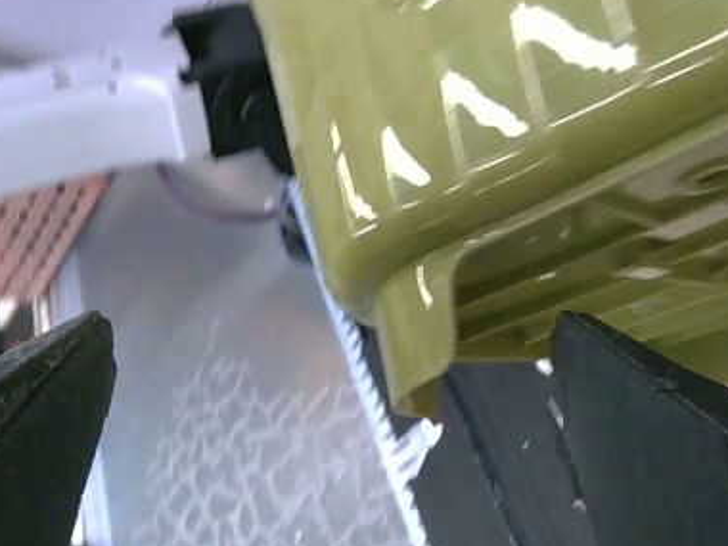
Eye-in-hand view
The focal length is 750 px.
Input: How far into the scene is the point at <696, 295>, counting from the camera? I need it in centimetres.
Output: 22.5 cm.
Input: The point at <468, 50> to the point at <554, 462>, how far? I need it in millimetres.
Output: 284 mm.
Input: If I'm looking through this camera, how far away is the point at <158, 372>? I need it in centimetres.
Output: 67.0 cm.
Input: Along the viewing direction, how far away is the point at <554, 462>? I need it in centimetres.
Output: 37.8 cm.
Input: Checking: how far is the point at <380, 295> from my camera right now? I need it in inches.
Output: 6.4 in.
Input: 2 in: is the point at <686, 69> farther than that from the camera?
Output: Yes.
